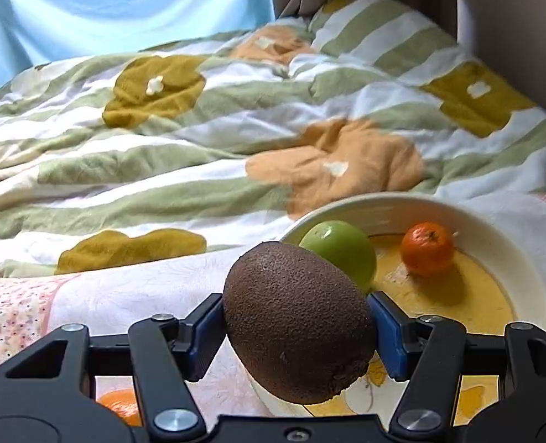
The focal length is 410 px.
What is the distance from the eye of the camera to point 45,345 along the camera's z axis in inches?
3.46

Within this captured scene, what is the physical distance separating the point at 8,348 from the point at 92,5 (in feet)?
4.304

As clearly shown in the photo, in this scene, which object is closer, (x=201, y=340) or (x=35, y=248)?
(x=201, y=340)

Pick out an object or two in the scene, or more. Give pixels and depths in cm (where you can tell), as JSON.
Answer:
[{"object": "small green fruit", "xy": [341, 253]}, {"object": "white bowl", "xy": [520, 267], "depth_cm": 24.5}, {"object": "mandarin", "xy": [429, 248], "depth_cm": 26.3}, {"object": "brown kiwi", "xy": [299, 322], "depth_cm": 12.2}]

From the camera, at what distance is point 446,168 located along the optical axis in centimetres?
62.8

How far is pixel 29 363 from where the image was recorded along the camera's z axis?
81 mm

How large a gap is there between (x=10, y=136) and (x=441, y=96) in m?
1.010

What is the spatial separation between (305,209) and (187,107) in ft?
1.163

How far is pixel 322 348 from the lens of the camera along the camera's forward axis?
0.119m

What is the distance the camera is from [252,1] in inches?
50.36

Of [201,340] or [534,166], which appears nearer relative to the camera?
[201,340]

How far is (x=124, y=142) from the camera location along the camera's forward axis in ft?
2.537

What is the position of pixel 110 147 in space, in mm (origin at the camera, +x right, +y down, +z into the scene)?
(-321, -143, 763)

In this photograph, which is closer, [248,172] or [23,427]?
[23,427]

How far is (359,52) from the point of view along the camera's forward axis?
938mm

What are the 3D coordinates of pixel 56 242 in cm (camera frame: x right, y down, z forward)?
(-37.4, 3.9, 64.2)

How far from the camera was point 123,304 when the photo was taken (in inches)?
12.04

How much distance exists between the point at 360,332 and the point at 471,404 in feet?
0.475
